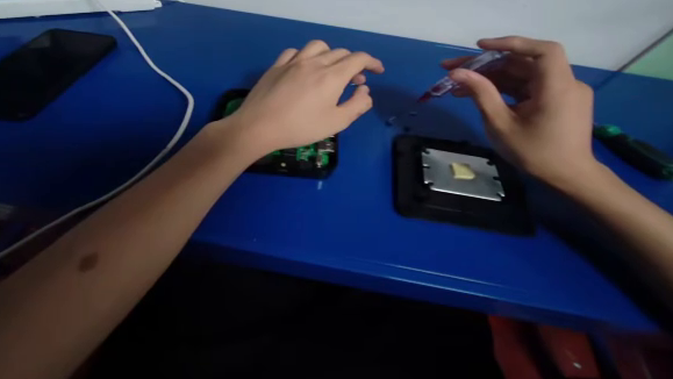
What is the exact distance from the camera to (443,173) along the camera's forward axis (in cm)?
31.8

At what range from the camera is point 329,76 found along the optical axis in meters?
0.247

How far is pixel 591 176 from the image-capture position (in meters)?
0.262

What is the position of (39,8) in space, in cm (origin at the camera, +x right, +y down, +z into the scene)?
(-34.7, -26.7, 33.8)

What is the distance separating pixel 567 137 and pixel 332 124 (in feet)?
0.507

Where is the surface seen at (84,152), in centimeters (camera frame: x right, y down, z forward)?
(-20.4, -3.6, 28.0)

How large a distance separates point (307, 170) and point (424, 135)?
128 mm

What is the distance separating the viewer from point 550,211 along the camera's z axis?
31.7 centimetres

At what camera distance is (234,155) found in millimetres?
238

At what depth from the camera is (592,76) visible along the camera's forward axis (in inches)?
21.05

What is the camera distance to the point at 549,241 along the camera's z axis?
12.07 inches

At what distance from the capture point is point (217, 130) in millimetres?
239

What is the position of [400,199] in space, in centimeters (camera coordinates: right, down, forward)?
(4.9, 0.8, 30.3)

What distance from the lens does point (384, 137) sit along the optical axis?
1.122 ft
